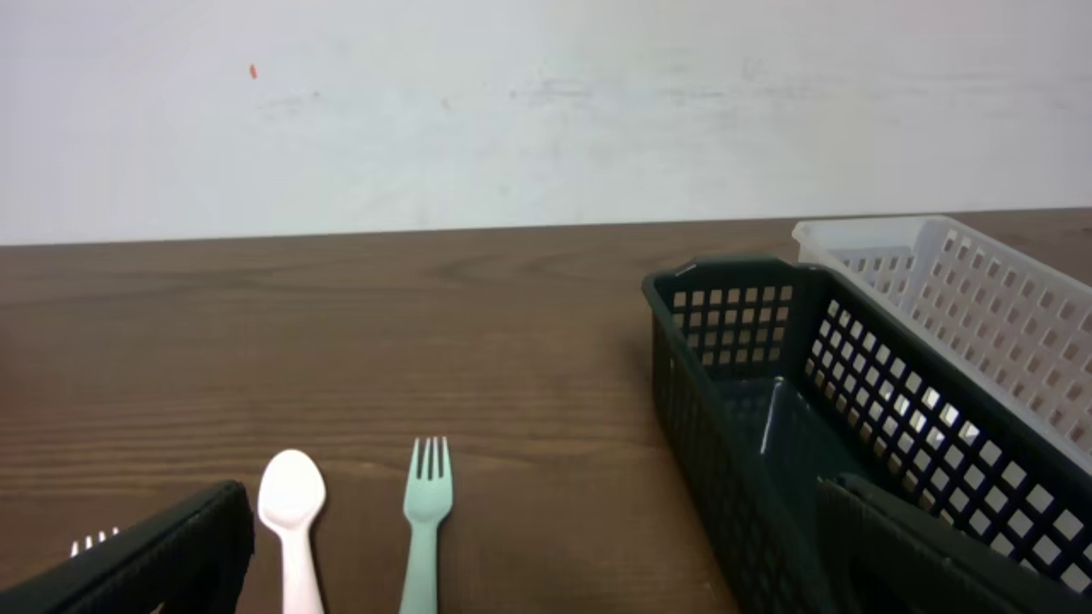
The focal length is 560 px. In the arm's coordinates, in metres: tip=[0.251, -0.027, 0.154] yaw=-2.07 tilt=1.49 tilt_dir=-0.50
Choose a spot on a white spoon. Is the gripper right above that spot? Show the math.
White spoon: pixel (294, 488)
Where the gripper would land: below the picture
Offset right in the picture ≈ -0.136 m
Offset up in the picture ≈ 0.141 m
Picture right, in the arm's axes = (cos(yaw), sin(yaw)) = (cos(-2.07), sin(-2.07)) = (-0.479, -0.878)
Picture up, in the arm's axes = (-sin(yaw), cos(yaw)) = (0.878, -0.479)
Move = offset right * picture right + offset up * picture up = -0.136 * (-0.479, -0.878) + 0.141 * (0.878, -0.479) = (0.189, 0.052) m
Target = tip + move = (0.251, -0.027) + (0.189, 0.052) = (0.440, 0.025) m
Length of the move = sqrt(0.189^2 + 0.052^2) = 0.196 m
Lined up (within 0.02 m)? 0.196 >= 0.02, so no
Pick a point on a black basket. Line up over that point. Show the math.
Black basket: pixel (806, 393)
Where the gripper would land: below the picture
Offset right in the picture ≈ 0.171 m
Offset up in the picture ≈ 0.222 m
Picture right, in the arm's axes = (cos(yaw), sin(yaw)) = (cos(-2.07), sin(-2.07)) = (-0.479, -0.878)
Picture up, in the arm's axes = (-sin(yaw), cos(yaw)) = (0.878, -0.479)
Move = offset right * picture right + offset up * picture up = 0.171 * (-0.479, -0.878) + 0.222 * (0.878, -0.479) = (0.113, -0.256) m
Target = tip + move = (0.251, -0.027) + (0.113, -0.256) = (0.364, -0.283) m
Length of the move = sqrt(0.113^2 + (-0.256)^2) = 0.280 m
Lined up before moving (within 0.02 m)? 0.280 >= 0.02, so no
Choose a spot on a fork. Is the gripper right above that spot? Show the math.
Fork: pixel (427, 505)
Where the gripper would land: below the picture
Offset right in the picture ≈ -0.062 m
Offset up in the picture ≈ 0.132 m
Picture right, in the arm's axes = (cos(yaw), sin(yaw)) = (cos(-2.07), sin(-2.07)) = (-0.479, -0.878)
Picture up, in the arm's axes = (-sin(yaw), cos(yaw)) = (0.878, -0.479)
Move = offset right * picture right + offset up * picture up = -0.062 * (-0.479, -0.878) + 0.132 * (0.878, -0.479) = (0.146, -0.009) m
Target = tip + move = (0.251, -0.027) + (0.146, -0.009) = (0.397, -0.036) m
Length of the move = sqrt(0.146^2 + (-0.009)^2) = 0.146 m
Lined up (within 0.02 m)? 0.146 >= 0.02, so no
